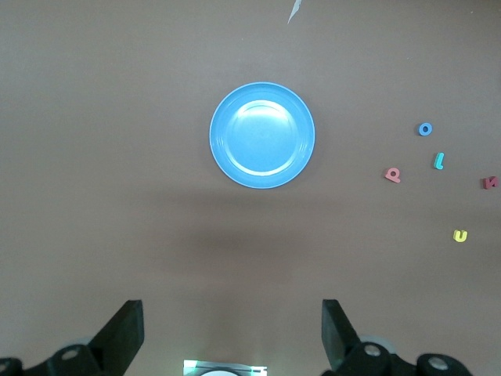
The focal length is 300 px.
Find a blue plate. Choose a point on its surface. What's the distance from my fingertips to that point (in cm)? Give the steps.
Where the fingertips would meet: pixel (233, 306), depth ≈ 16.4 cm
Blue plate: pixel (261, 133), depth ≈ 58.4 cm
Forward = object depth - fingertip depth = 58.4 - 16.4 = 42.0 cm
Right of the fingertips ≈ 2.8 cm
Down from the fingertips ≈ -17.3 cm
Total distance = √(forward² + right² + down²) = √(42.0² + 2.8² + (-17.3)²) = 45.5 cm
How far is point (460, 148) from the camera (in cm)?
60.1
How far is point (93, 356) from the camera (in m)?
0.105
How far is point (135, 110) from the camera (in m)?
0.579
